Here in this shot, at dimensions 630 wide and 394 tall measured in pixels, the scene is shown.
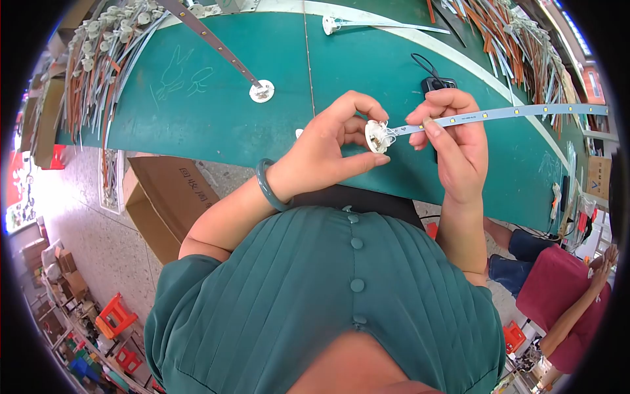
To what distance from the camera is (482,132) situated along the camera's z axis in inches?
5.13

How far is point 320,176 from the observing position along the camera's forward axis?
19.7cm

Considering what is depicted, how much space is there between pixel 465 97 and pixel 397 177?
20.2 centimetres

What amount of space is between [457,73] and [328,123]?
33.8 centimetres

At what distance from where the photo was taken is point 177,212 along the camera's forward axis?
64.9 cm

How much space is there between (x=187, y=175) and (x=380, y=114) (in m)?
0.995

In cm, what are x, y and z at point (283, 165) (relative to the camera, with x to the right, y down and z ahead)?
(-3.4, -3.3, 20.9)

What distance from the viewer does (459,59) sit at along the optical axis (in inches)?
10.33

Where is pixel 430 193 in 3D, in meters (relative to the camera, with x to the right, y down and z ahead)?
(0.203, -0.005, 0.318)

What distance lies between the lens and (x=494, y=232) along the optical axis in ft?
2.991

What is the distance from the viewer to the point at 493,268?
2.171 feet

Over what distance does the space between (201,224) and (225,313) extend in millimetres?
165

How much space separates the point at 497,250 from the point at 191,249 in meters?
1.930

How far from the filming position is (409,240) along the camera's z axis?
0.197m

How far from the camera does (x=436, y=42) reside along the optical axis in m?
0.255

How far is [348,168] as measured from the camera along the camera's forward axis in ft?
0.651

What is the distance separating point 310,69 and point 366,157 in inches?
7.28

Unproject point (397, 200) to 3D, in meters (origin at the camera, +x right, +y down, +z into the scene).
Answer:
(0.145, 0.007, 0.340)
